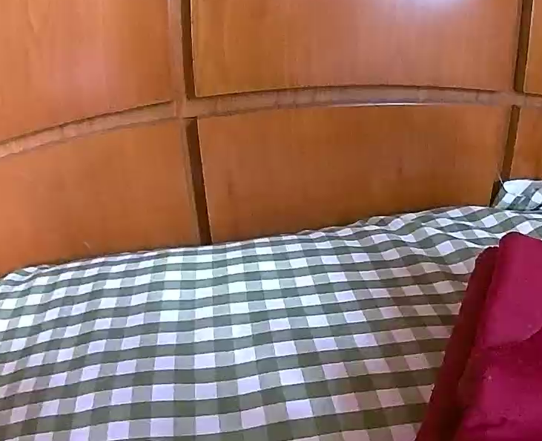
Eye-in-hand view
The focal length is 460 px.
(1) Tell me which of point <476, 320> and point <124, 330> sits nearer to the lens.
Solution: Between point <476, 320> and point <124, 330>, the lens is nearest to point <476, 320>.
(2) Which is the closer of the two, point <432, 375> or point <276, 95>?
Solution: Between point <432, 375> and point <276, 95>, the one closer to the camera is point <432, 375>.
(3) camera to point <79, 387> distance pls
Solution: The depth of point <79, 387> is 301 millimetres.
(4) Give me the range from the camera to point <420, 26>.
Solution: From the lens, point <420, 26> is about 468 millimetres away.
(5) So how far away from us is point <296, 28> in this picture?
Solution: Judging by eye, point <296, 28> is 459 millimetres from the camera.
(6) In the actual world, point <432, 375> is how far from point <420, 26>?
Solution: Point <432, 375> and point <420, 26> sit about 383 millimetres from each other.
(7) Estimate the true distance between point <476, 320> and point <79, 387>.
Solution: Point <476, 320> and point <79, 387> sit about 284 millimetres from each other.
